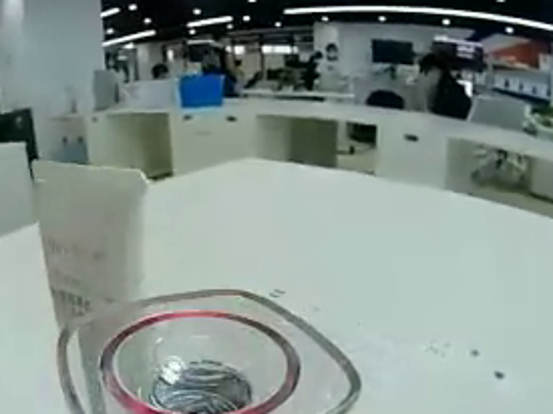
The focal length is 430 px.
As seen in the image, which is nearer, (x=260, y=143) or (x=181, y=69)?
(x=260, y=143)

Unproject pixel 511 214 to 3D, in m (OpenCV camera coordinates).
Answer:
(0.443, -0.009, 0.714)

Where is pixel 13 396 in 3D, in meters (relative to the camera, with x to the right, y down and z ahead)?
(-0.193, 0.135, 0.246)

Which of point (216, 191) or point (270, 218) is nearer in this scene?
point (270, 218)

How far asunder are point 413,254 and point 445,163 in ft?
5.442

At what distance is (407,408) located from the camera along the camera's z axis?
10.19 inches

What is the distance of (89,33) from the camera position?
4.168 meters

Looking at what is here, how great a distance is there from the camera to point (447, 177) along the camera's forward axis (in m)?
2.038

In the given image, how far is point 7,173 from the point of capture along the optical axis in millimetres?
1771

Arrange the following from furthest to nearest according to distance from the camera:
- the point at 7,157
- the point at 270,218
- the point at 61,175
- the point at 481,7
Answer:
the point at 481,7 > the point at 7,157 > the point at 270,218 > the point at 61,175

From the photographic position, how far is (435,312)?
14.98 inches

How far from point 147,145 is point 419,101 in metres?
2.385

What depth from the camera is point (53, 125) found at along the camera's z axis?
3.990 m

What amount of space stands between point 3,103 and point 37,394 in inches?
194.99

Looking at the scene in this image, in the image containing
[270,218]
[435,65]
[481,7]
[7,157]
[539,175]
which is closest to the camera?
[270,218]

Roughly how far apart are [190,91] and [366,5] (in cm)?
403.7

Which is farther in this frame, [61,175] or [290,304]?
[290,304]

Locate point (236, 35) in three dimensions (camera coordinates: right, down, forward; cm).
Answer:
(-48.9, -255.9, 591.7)

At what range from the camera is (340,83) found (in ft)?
18.255

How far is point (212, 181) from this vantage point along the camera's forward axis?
2.787 feet

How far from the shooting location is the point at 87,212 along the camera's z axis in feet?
0.366

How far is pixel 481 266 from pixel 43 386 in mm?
492

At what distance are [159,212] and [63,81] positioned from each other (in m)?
4.175
